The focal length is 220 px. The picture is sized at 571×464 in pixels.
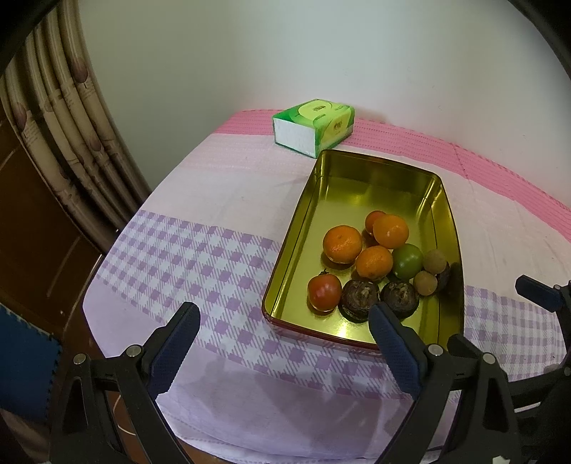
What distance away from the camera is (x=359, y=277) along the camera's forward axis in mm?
217

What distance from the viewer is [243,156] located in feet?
1.213

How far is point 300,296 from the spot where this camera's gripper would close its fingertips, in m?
0.084

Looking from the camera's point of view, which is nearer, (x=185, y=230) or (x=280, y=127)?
(x=185, y=230)

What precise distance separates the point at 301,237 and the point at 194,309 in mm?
166

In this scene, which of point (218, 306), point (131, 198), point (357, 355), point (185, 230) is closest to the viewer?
point (357, 355)

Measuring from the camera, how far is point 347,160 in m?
0.279

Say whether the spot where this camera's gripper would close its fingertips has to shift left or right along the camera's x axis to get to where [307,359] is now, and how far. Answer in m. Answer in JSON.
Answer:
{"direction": "right", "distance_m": 0.020}

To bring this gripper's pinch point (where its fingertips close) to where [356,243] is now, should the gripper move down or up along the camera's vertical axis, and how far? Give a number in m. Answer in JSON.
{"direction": "up", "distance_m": 0.033}

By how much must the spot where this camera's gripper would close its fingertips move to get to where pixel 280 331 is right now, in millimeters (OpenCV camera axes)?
(-3, 48, 64)

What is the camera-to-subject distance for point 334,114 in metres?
0.327

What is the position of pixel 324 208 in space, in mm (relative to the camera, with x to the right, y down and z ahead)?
(51, -44, 276)

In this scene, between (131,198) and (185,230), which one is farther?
(131,198)

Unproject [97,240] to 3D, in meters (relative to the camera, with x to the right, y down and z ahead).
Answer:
(-0.868, -0.012, 0.745)

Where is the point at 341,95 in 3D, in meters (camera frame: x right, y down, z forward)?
(0.132, -0.341, 0.417)

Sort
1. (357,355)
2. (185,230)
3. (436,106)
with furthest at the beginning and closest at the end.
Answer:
(436,106)
(185,230)
(357,355)

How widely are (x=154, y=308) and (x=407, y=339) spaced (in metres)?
0.247

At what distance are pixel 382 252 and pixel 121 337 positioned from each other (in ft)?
1.015

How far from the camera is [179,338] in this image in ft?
0.271

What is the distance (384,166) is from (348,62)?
0.972 ft

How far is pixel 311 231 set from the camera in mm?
256

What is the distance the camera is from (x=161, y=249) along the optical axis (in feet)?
0.861

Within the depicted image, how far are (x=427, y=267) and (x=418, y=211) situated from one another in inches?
4.72

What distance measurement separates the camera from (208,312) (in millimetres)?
209

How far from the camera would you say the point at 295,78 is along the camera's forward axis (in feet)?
1.356

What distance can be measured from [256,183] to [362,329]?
243 millimetres

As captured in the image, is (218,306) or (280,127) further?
(280,127)
